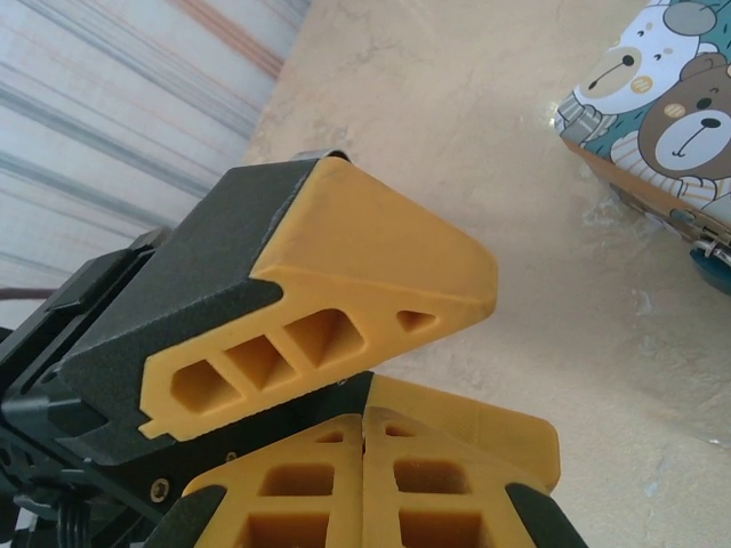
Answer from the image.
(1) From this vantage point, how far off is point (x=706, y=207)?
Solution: Somewhere near 0.160 meters.
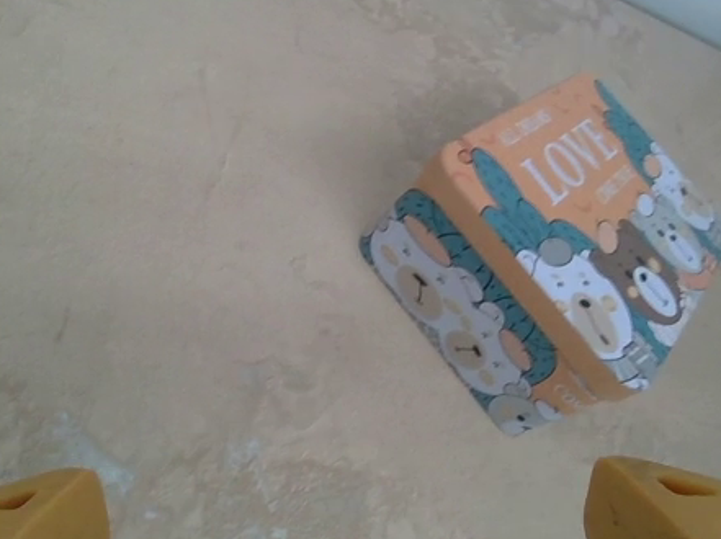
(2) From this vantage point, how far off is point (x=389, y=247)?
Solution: Somewhere near 0.303 meters.
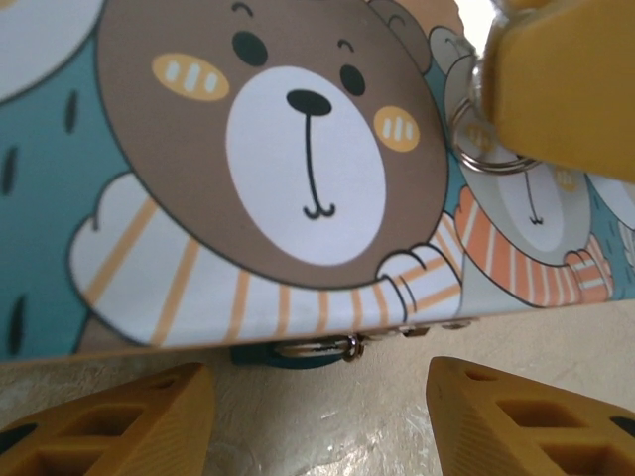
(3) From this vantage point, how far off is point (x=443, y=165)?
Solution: Somewhere near 0.063 meters.
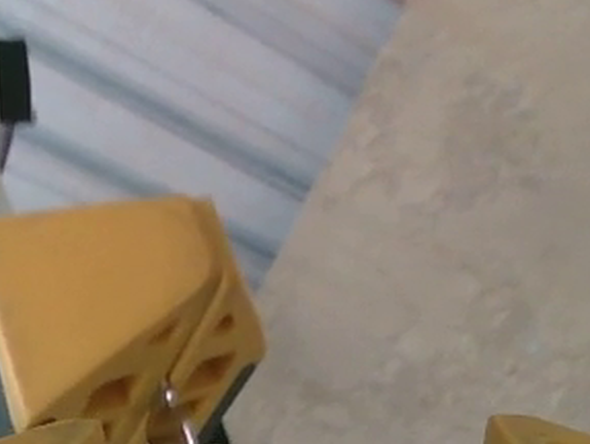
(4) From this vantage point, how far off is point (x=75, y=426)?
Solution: Somewhere near 0.090 meters.
